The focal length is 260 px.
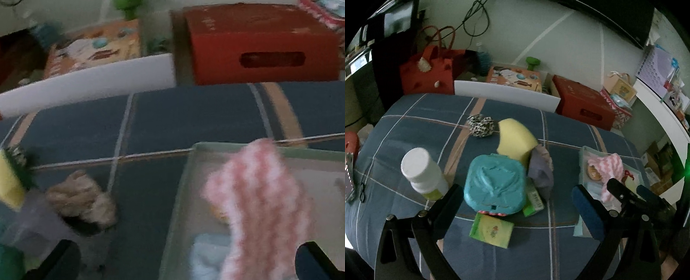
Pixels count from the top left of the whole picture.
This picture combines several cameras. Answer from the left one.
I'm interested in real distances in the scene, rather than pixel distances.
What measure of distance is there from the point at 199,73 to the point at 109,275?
0.401 meters

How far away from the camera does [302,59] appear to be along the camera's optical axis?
48.8 cm

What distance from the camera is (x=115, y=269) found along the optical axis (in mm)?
222

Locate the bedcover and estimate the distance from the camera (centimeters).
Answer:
[139,131], 35.8 centimeters

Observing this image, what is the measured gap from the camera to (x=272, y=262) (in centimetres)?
17.3

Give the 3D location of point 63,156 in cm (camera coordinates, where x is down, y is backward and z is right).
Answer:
(2.1, -34.4, -15.4)

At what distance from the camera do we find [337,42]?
0.461 m

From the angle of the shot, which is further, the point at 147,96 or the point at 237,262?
the point at 147,96

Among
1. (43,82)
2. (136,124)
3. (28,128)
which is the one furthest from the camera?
(43,82)

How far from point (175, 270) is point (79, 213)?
0.368 ft

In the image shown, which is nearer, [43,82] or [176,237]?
[176,237]

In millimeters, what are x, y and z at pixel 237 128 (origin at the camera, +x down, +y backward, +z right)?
(-16, -337, 86)

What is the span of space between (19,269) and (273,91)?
42.0 cm

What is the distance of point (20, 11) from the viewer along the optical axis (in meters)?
0.610

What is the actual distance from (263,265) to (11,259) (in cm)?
21.7

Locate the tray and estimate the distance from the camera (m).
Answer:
(177, 227), 0.225 m

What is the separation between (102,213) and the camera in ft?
0.821

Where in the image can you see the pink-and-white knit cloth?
[256, 219]

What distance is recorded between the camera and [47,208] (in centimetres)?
20.5

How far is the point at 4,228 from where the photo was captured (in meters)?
0.185
